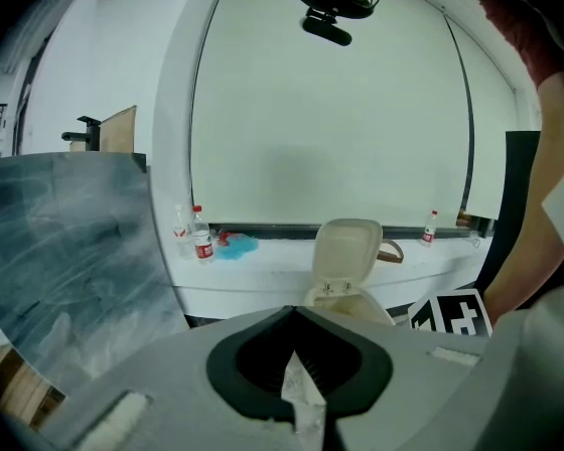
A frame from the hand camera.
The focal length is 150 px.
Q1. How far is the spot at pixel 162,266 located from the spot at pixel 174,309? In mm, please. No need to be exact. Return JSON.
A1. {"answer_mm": 199}

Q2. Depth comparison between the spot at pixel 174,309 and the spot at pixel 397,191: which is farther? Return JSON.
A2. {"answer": "spot at pixel 397,191"}

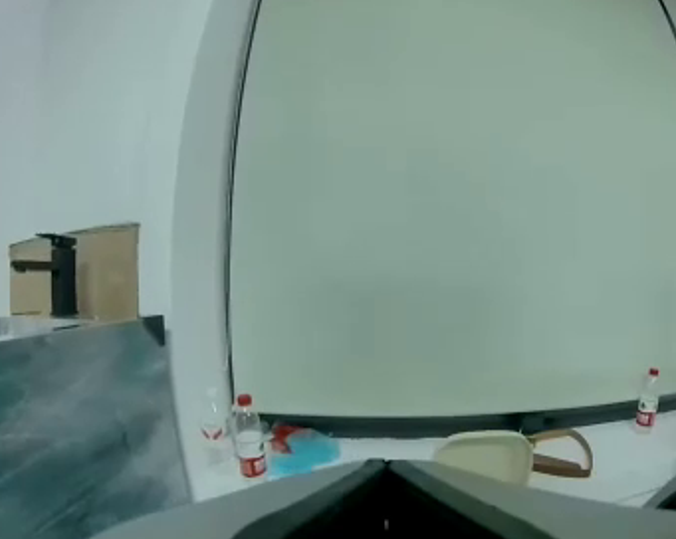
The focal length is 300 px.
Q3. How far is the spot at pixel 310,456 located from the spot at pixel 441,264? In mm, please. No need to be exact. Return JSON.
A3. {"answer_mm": 619}

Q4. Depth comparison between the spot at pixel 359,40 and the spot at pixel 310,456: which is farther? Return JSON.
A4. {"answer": "spot at pixel 359,40"}

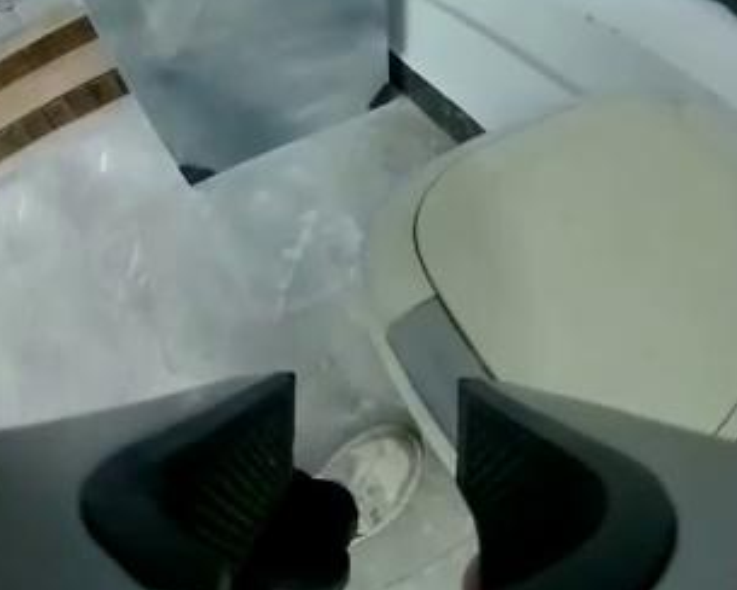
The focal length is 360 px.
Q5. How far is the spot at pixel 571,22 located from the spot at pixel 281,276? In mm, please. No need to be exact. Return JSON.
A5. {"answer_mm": 575}

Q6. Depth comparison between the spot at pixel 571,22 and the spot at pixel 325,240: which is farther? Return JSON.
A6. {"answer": "spot at pixel 325,240"}

